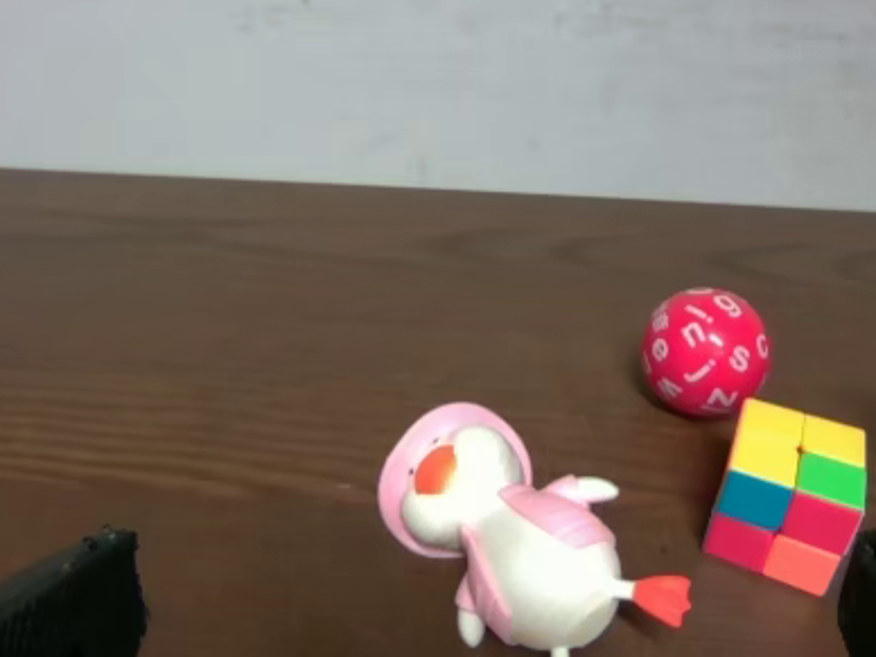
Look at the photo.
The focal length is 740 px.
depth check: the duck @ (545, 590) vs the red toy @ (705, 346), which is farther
the red toy
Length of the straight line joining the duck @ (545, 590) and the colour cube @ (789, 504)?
approximately 10 centimeters
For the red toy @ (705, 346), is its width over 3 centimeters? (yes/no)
yes
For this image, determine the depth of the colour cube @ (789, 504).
approximately 27 centimeters
